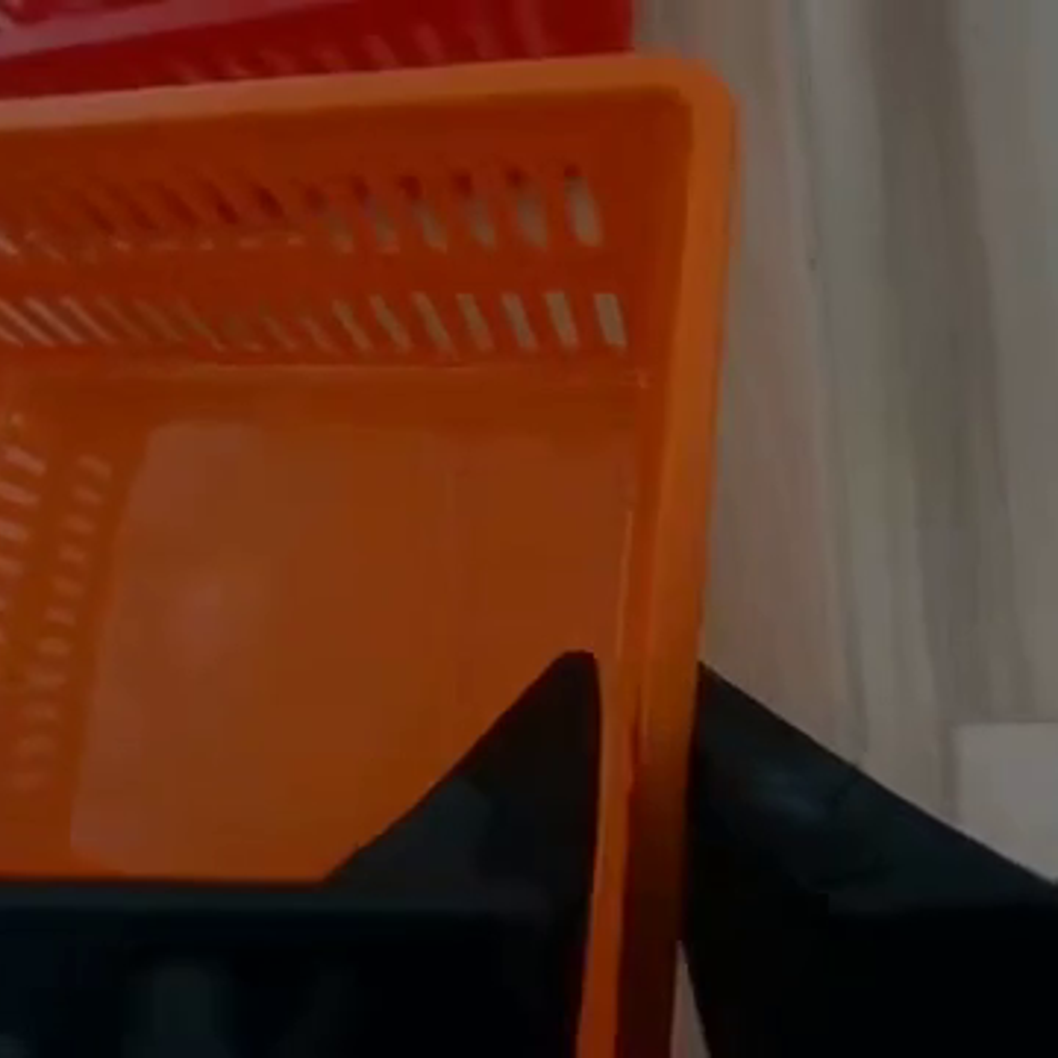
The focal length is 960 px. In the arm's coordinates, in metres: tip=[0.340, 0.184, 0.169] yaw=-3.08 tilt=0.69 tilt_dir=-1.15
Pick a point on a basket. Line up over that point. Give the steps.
Basket: at (648, 677)
Where the gripper would land: (764, 775)
Gap right in the picture ≈ 0.006 m (measured parallel to the ground, though from here the point appears left of the landing spot)
Gap up in the picture ≈ -0.001 m
Picture right, in the arm's axes = (cos(yaw), sin(yaw)) = (cos(-3.08), sin(-3.08)) = (-0.998, -0.062)
Picture up, in the arm's axes = (-sin(yaw), cos(yaw)) = (0.062, -0.998)
Move = gap right * picture right + gap up * picture up = 0.006 * (-0.998, -0.062) + (-0.001) * (0.062, -0.998) = (-0.006, 0.001) m
Target = tip + move = (0.340, 0.184) + (-0.006, 0.001) = (0.334, 0.185) m
Distance to move = sqrt((-0.006)^2 + 0.001^2) = 0.006 m
Lined up already (within 0.02 m)? 0.006 < 0.02, so yes
